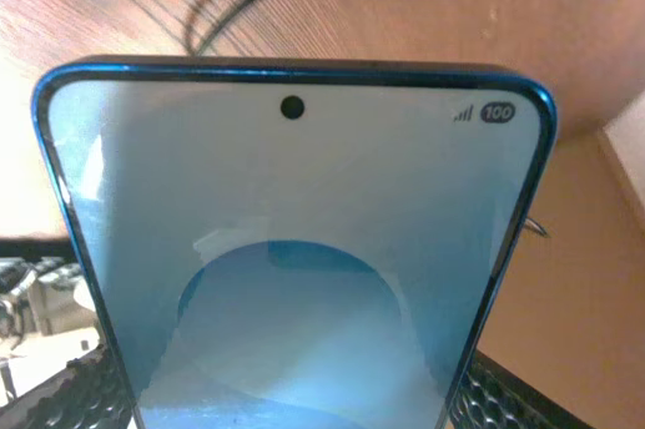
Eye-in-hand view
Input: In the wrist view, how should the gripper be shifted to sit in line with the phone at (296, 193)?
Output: 0.1 cm to the right, 4.7 cm up
